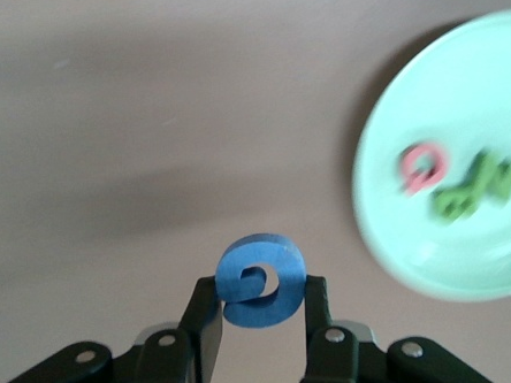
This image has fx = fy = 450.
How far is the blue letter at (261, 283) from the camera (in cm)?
15.3
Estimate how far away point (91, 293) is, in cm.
30.2
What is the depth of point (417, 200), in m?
0.31
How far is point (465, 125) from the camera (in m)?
0.30
